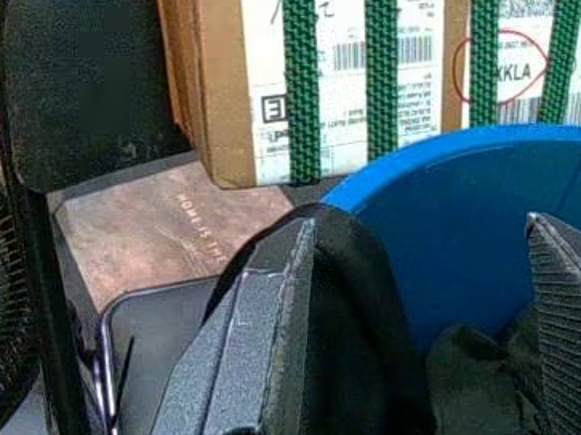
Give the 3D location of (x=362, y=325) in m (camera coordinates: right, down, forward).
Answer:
(0.026, 0.037, 0.231)

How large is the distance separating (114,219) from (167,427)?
1.055 meters

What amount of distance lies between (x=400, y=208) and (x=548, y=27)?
0.431ft

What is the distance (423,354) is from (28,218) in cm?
23.9

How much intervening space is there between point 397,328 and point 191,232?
34.04 inches

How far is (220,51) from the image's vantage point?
27.4 cm

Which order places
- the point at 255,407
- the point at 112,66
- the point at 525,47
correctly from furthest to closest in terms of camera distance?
the point at 112,66
the point at 525,47
the point at 255,407

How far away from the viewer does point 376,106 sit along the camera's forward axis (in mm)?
303

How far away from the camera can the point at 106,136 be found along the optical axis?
1.268 feet

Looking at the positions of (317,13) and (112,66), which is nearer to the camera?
(317,13)

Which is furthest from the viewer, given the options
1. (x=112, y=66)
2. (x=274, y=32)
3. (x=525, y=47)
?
(x=112, y=66)

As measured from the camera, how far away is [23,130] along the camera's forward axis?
14.57 inches

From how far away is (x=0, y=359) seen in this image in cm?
56.4

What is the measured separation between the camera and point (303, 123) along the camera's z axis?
0.971ft

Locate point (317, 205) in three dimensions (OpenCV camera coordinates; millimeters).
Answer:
(11, -5, 250)

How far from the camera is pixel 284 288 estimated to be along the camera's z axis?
88 mm

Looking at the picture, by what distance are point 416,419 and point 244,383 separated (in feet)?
0.662

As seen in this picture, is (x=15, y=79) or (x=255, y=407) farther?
(x=15, y=79)

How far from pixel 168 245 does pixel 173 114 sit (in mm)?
688

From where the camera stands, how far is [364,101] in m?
0.303

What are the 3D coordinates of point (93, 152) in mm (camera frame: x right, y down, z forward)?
(-112, -38, 387)

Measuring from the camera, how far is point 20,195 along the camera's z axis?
391 millimetres
